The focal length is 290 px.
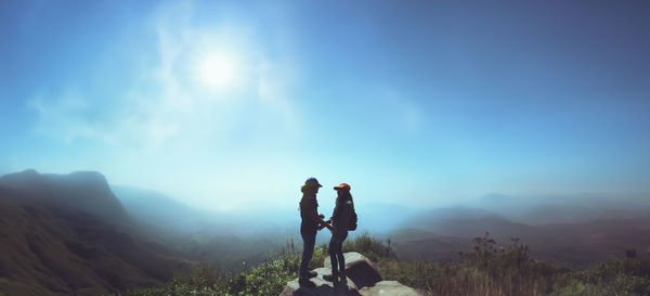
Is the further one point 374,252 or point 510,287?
point 374,252

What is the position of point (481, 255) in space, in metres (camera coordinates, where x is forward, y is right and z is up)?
(10.16, 5.51, -3.77)

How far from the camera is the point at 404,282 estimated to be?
8.65 m

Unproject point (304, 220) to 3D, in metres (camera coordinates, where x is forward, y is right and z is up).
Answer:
(6.90, -0.48, -1.73)

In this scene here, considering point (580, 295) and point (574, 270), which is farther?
point (574, 270)

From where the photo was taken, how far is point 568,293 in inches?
262

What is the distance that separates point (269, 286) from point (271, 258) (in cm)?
232

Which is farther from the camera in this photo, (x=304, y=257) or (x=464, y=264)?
(x=464, y=264)

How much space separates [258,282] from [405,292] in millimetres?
3924

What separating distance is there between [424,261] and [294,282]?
554 centimetres

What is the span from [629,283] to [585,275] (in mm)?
1277

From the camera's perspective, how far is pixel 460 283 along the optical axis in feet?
21.8

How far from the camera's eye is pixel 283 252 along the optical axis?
10031 mm

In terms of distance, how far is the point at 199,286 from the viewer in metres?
7.91

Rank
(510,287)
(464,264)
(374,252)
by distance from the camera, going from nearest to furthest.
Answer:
1. (510,287)
2. (464,264)
3. (374,252)

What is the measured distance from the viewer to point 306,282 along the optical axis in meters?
6.54

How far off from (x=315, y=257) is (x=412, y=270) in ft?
10.5

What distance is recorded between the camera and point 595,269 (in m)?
8.62

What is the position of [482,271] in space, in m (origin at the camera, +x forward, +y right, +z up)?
(8.72, 4.76, -3.73)

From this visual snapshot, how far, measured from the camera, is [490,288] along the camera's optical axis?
21.6 feet

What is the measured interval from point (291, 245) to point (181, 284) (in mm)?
3512

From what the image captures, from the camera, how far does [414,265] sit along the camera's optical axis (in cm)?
962

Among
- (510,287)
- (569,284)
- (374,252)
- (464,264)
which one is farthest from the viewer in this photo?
(374,252)
